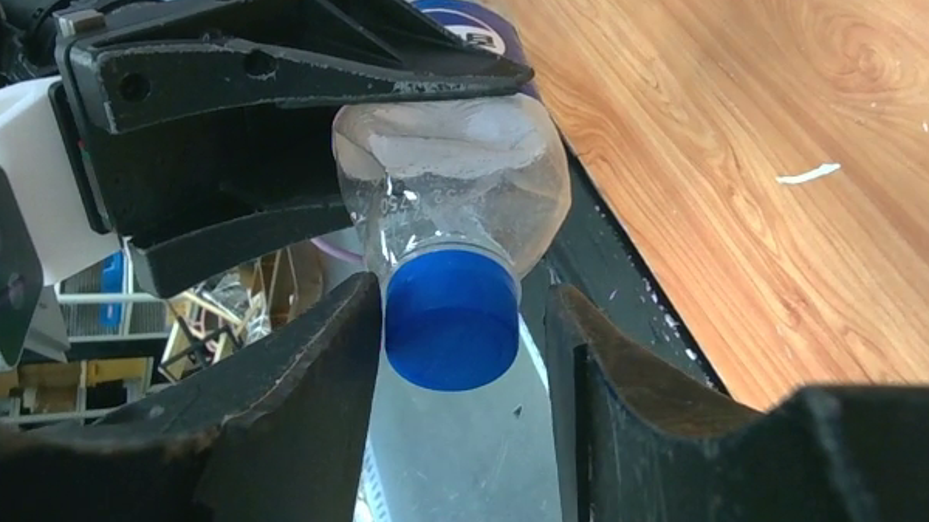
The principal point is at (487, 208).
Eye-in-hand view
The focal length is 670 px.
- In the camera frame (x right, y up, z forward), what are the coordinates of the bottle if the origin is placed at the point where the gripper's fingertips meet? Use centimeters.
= (-0.3, 2.3, 2.4)
